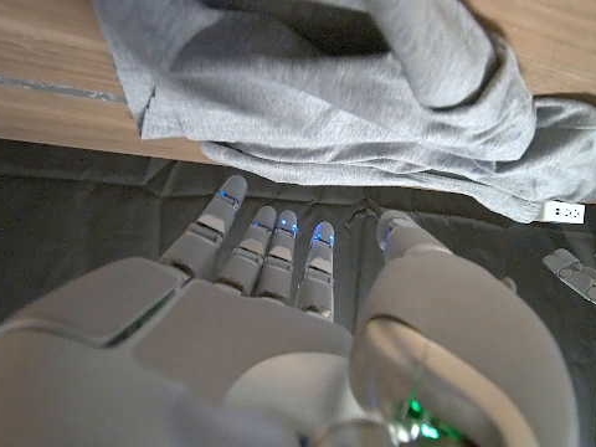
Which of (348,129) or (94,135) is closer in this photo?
(348,129)

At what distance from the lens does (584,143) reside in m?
0.191

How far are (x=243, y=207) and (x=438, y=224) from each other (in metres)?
0.444

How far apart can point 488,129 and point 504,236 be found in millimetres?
678

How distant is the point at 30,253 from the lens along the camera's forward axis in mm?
429

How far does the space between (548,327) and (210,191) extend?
90.5 cm

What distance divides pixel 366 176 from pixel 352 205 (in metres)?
0.251

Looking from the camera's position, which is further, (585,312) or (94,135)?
(585,312)

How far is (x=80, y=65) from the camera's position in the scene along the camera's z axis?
182 mm

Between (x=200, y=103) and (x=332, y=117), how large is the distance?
0.095 meters

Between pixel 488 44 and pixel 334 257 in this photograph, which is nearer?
pixel 488 44

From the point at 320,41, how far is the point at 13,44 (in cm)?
18.3

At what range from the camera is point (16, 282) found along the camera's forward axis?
42.4 centimetres

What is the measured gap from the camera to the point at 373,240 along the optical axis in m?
0.582

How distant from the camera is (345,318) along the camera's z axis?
22.17 inches

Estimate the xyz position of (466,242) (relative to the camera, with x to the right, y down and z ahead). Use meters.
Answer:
(0.400, 0.043, 0.655)

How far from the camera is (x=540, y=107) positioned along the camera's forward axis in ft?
0.602

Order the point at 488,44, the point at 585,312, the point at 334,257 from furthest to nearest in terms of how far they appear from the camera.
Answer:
the point at 585,312, the point at 334,257, the point at 488,44

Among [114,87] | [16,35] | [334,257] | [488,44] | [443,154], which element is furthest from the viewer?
[334,257]

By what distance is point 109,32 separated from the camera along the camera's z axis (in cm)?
13.6

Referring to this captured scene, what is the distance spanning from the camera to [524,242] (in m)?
0.707

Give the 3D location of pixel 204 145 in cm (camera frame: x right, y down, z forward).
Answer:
(-10.7, -8.1, 31.5)

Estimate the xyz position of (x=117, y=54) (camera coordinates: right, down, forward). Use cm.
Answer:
(-9.9, -8.6, 15.3)
